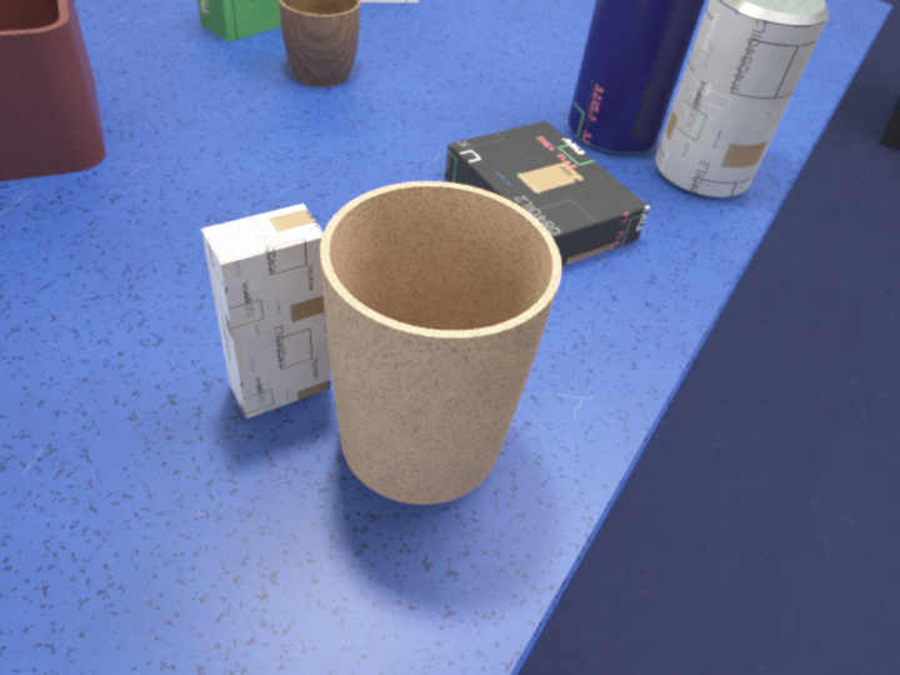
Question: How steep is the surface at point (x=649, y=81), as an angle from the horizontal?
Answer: 90 deg

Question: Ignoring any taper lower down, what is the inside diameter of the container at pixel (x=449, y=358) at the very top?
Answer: 3.0 inches

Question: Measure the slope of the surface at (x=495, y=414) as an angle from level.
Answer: 87 deg

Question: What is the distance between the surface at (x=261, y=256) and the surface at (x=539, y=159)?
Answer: 9.2 inches

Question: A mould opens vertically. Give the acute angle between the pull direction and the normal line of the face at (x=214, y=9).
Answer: 90 deg

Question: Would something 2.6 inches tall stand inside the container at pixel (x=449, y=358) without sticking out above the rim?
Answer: yes

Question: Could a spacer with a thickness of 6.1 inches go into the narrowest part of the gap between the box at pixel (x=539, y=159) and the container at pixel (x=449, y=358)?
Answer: no

